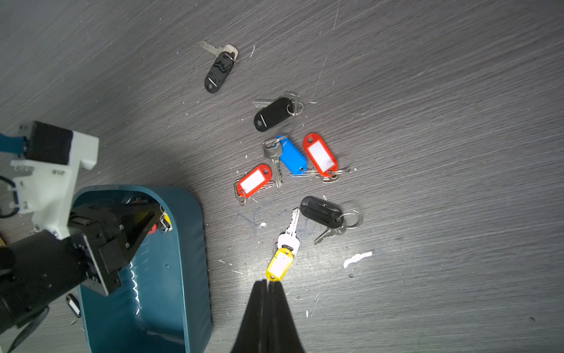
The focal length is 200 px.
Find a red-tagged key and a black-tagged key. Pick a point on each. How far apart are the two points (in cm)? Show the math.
Red-tagged key: pixel (259, 177), depth: about 24.0 cm
Black-tagged key: pixel (316, 209), depth: about 22.4 cm
Difference in the image plane: about 7.4 cm
Depth difference = 24.0 - 22.4 = 1.6 cm
Total distance = sqrt(difference in the image plane^2 + depth difference^2) = sqrt(7.4^2 + 1.6^2) = 7.6 cm
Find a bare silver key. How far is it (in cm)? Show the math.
Pixel: (332, 232)
Opposite edges: (317, 238), (345, 226)
Apparent size = sqrt((345 - 317)^2 + (238 - 226)^2) = 30 px
Actual size: about 3.5 cm
Distance = focal length * actual size / apparent size = 200 * 3.5 / 30 = 23.3 cm
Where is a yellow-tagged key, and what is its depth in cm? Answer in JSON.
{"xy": [283, 259], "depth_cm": 24.0}
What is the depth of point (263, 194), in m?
0.245
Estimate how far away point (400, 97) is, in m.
0.193
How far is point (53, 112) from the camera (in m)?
0.339
